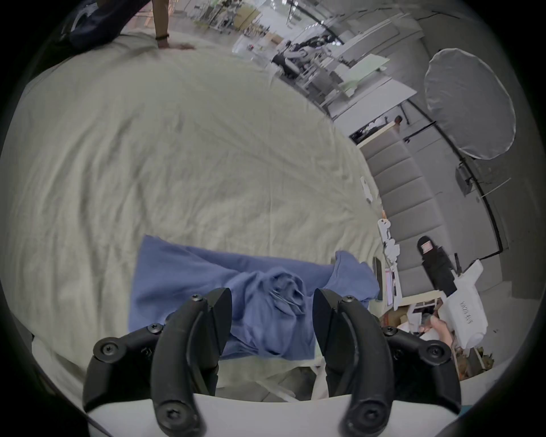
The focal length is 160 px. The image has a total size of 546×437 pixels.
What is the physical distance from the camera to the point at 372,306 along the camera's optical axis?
1.316 ft

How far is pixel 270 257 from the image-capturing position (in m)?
0.230

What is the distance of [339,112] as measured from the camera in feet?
9.620

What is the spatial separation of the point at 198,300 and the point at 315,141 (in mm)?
612

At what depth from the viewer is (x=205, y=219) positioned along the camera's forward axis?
0.196m

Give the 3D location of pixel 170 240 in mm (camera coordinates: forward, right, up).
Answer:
(158, -115, -24)

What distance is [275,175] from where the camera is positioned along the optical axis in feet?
1.038

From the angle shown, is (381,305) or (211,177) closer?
(211,177)

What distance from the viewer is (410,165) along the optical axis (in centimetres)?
73.9

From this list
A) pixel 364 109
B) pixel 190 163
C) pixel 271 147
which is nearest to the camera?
pixel 190 163

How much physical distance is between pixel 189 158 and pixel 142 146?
0.247 ft

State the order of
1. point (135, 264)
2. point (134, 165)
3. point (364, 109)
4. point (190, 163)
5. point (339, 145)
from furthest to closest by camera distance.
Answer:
point (364, 109) > point (339, 145) > point (190, 163) > point (134, 165) > point (135, 264)

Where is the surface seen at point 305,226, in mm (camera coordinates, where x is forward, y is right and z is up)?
(320, 65, -15)

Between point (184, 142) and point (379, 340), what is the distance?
30.0 cm

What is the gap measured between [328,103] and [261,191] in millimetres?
4664

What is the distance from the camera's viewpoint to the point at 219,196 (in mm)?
221

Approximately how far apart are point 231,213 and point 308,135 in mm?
467

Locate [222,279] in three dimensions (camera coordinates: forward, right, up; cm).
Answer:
(16.5, -5.6, -6.6)

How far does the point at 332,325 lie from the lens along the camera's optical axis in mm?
77

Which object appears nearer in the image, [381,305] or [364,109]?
[381,305]

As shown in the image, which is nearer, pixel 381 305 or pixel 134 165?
pixel 134 165

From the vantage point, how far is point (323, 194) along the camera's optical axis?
0.419 metres

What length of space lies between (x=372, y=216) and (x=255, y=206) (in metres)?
0.634
